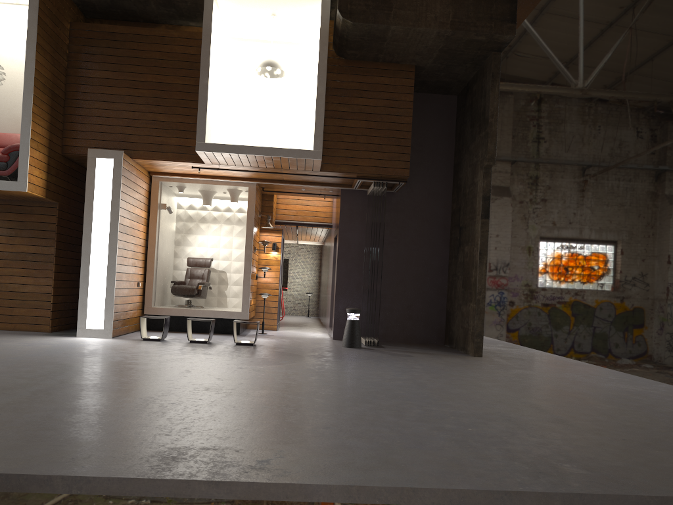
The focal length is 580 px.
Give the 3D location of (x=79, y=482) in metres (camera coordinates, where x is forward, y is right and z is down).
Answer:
(2.90, -1.28, 1.00)

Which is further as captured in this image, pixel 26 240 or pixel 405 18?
pixel 26 240

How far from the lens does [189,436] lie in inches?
148

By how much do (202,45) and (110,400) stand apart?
652cm

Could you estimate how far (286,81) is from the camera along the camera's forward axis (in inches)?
434

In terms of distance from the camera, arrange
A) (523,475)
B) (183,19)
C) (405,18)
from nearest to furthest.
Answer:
(523,475) < (405,18) < (183,19)

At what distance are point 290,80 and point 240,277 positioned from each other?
4.43 m

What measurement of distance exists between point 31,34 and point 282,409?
7.57 metres

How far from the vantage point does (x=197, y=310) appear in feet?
37.2

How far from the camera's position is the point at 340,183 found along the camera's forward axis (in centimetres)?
1133

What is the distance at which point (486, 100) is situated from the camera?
9.88m

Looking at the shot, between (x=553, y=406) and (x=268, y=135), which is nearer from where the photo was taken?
(x=553, y=406)

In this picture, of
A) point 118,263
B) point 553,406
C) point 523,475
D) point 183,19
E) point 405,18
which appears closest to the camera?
point 523,475

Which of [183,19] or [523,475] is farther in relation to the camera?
[183,19]

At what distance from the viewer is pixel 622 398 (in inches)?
245

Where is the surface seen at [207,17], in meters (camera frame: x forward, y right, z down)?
(9.23, -2.05, -4.19)

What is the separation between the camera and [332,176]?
10.3 metres

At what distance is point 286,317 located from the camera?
19.0 meters

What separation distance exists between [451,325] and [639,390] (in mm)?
4624

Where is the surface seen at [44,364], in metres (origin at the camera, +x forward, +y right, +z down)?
(6.40, -3.21, 0.91)

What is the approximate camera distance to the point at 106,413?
13.9ft

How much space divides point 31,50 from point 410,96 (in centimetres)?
614

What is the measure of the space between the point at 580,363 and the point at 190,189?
8139mm
